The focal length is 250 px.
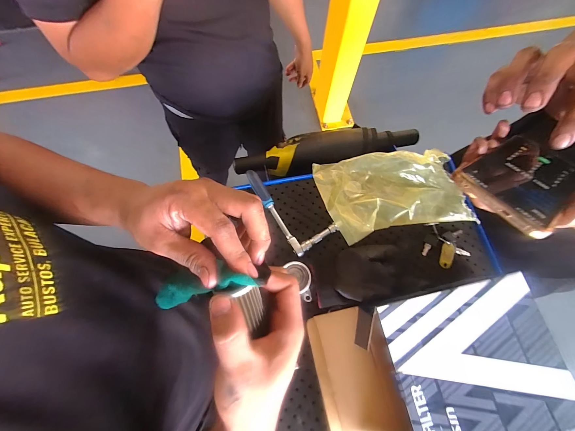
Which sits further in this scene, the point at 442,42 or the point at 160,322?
the point at 442,42

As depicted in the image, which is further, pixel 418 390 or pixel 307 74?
pixel 307 74

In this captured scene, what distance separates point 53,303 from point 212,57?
1.605 ft

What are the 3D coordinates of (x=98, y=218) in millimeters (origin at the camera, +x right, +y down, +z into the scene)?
(-188, 3, 247)

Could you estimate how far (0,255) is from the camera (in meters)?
0.166

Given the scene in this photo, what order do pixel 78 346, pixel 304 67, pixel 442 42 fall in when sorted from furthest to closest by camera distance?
1. pixel 442 42
2. pixel 304 67
3. pixel 78 346

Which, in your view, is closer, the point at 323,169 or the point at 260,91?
the point at 323,169

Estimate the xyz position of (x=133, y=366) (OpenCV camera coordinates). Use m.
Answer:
(-0.151, 0.148, 0.244)

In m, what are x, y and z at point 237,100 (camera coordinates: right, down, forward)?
(-0.117, -0.268, 0.577)

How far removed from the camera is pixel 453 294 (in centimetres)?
35.4

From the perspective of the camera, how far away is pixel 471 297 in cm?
35.2

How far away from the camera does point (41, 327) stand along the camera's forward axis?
173 mm

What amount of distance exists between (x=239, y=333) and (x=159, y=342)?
0.171m

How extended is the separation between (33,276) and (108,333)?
81 mm

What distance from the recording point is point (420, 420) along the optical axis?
1.003ft

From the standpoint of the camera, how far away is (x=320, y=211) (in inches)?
18.69

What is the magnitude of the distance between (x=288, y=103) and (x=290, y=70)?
1.024 meters

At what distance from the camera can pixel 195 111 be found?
1.998 ft

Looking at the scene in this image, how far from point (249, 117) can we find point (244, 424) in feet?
1.937

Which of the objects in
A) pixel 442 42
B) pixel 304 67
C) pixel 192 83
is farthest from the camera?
pixel 442 42

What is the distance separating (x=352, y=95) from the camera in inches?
90.22

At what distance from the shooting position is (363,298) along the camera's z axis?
0.413 m

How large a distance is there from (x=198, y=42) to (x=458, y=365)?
66.8 cm
